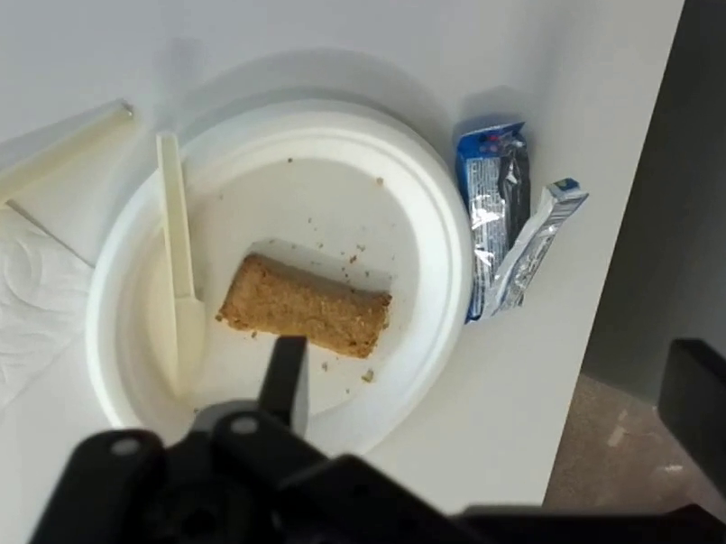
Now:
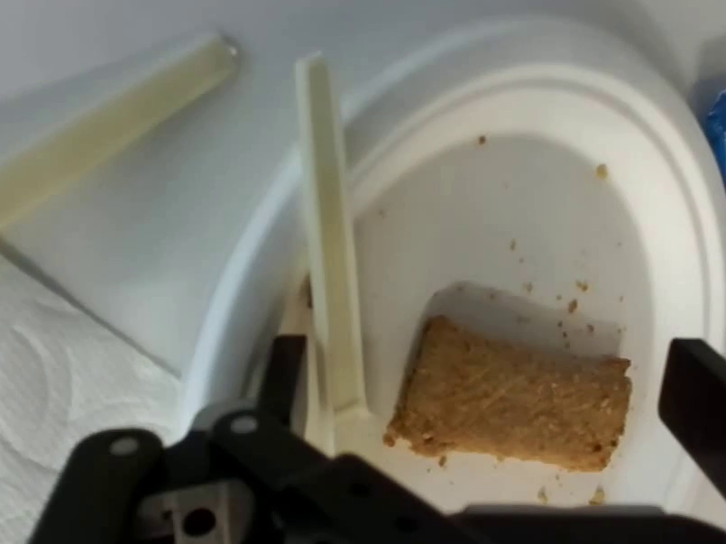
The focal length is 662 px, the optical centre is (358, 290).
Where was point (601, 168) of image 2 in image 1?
[379, 179]
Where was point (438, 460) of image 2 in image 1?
[251, 334]
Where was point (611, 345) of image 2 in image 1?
[382, 285]
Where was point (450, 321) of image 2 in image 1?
[260, 258]
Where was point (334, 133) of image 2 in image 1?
[176, 166]
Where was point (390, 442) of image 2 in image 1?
[219, 319]
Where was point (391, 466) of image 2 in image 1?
[220, 333]
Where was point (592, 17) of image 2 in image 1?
[377, 89]
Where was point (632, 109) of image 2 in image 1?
[386, 151]
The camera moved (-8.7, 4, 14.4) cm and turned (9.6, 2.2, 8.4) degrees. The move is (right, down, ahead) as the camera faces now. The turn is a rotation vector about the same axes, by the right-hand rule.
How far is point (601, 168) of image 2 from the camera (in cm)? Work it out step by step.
Match in image 1: (379, 179)
Lens distortion: small
With the camera's turn undone = (379, 179) rotated by (-9.6, -2.2, -8.4) degrees = (345, 291)
Parallax in x = 345 - 601 = -256 px
Pixels from centre = 345 - 358 = -13 px
Depth = (focal length · move right - pixels from centre · move ahead) / parallax = (662 · (-8.7) - (-13) · 14.4) / (-256) = (-5759.4 - (-187.2)) / (-256) = -5572.2 / (-256) = 21.8 cm
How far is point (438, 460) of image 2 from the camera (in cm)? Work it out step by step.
Match in image 1: (251, 334)
Lens distortion: small
With the camera's turn undone = (251, 334) rotated by (-9.6, -2.2, -8.4) degrees = (238, 466)
Parallax in x = 238 - 438 = -200 px
Pixels from centre = 238 - 358 = -120 px
Depth = (focal length · move right - pixels from centre · move ahead) / parallax = (662 · (-8.7) - (-120) · 14.4) / (-200) = (-5759.4 - (-1728)) / (-200) = -4031.4 / (-200) = 20.2 cm
